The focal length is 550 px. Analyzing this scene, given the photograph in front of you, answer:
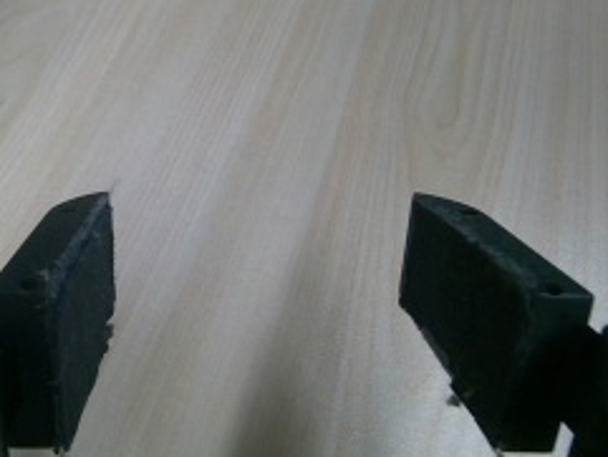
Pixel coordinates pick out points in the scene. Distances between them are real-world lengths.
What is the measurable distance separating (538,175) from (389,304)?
0.072 meters

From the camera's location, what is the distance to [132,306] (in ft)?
0.509

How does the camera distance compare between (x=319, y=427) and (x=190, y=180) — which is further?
(x=190, y=180)

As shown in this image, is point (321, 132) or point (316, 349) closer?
point (316, 349)

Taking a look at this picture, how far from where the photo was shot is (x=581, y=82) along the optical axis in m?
0.220

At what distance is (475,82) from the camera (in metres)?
0.215

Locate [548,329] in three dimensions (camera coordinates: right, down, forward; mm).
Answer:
(31, 13, 77)

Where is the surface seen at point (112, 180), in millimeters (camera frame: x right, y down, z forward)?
(-65, -16, 177)

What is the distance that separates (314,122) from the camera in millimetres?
198

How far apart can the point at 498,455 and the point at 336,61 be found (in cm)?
14.3

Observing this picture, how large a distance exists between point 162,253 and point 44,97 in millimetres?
84

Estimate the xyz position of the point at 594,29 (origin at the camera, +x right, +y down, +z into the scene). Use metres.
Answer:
(0.115, -0.080, 0.237)

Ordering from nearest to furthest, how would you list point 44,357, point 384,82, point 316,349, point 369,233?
1. point 44,357
2. point 316,349
3. point 369,233
4. point 384,82

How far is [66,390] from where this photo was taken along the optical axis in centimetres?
7.3

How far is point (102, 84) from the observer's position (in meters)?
0.199

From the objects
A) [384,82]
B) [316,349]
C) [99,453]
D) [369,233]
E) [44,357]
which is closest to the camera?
[44,357]

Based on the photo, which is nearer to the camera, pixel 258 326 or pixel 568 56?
pixel 258 326

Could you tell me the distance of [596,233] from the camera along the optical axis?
18.5cm

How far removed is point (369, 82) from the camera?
0.210 m

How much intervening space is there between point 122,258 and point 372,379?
3.14 inches

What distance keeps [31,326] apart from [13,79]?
0.546ft

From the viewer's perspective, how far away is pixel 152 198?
0.572 ft

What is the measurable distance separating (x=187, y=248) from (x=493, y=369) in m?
0.105
